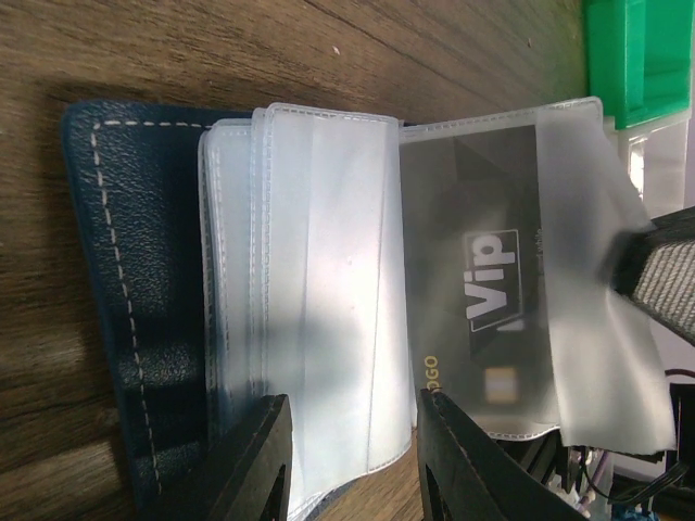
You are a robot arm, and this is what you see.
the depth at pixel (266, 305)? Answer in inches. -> I'd estimate 3.4 inches.
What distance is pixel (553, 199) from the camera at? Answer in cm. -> Roughly 10.5 centimeters.
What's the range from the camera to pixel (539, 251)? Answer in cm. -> I'd say 10.8 centimeters.
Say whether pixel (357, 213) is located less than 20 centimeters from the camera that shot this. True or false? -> true
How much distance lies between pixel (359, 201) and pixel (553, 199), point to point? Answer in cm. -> They're about 4.8 centimeters apart.
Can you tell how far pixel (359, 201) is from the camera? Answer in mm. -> The depth is 99 millimeters.
